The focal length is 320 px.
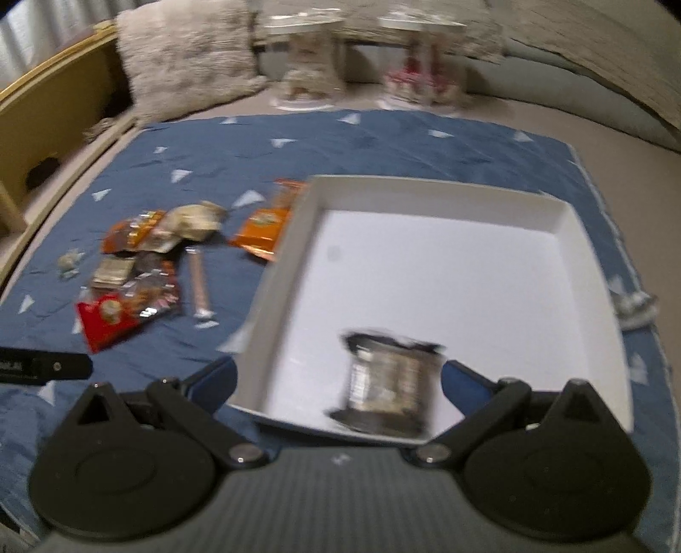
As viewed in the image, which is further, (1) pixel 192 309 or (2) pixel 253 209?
(2) pixel 253 209

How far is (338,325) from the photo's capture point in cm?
29.6

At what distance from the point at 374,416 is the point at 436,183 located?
26.3 centimetres

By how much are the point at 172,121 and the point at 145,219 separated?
523 mm

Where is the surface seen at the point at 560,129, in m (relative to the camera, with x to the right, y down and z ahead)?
(0.549, -0.398, 0.572)

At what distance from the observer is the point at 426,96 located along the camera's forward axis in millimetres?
561

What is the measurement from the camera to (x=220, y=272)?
13.81 inches

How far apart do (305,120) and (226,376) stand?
578 mm

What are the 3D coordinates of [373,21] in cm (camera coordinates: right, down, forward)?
(8.5, -70.9, 60.8)

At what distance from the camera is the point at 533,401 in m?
0.08

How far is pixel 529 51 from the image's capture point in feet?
1.88

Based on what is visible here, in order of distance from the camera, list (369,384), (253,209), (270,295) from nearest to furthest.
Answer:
(369,384) < (270,295) < (253,209)

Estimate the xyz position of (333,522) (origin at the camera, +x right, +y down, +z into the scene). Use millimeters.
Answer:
(-1, 36, 39)

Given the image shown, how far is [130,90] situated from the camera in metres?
0.77

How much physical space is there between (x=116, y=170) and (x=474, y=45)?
3.030ft

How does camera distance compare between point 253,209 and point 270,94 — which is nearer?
point 253,209

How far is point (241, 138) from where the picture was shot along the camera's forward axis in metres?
0.54

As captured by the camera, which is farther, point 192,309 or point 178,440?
point 192,309

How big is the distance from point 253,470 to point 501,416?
0.195 feet

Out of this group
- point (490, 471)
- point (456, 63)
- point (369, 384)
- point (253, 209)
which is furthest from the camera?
point (456, 63)

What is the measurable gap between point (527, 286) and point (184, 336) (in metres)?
0.37

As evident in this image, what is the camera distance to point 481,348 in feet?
0.88

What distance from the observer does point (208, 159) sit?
1.634 feet
